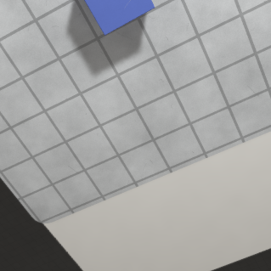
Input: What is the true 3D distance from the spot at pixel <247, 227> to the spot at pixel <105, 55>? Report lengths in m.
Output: 0.272m
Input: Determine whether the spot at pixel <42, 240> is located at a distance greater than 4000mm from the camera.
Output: no
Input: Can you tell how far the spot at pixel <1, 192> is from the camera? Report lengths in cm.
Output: 157.2cm
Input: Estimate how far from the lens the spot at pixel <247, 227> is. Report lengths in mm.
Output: 504mm
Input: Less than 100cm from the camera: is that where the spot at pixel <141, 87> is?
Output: yes
